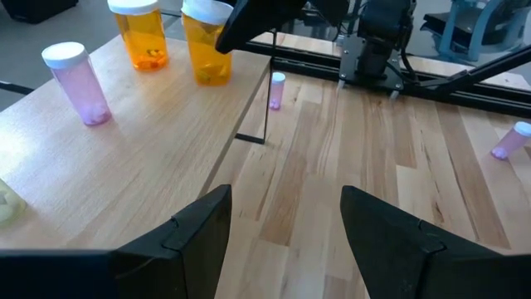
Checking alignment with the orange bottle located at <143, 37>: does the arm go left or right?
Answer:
Left
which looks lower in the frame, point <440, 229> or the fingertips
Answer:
Point <440, 229>
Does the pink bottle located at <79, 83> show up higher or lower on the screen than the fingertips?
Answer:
Higher
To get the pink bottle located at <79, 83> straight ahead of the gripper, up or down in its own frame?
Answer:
Up
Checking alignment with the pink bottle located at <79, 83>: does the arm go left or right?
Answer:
Left
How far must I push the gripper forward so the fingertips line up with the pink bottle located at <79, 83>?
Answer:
11 centimetres
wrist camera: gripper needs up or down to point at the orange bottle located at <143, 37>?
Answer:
Up
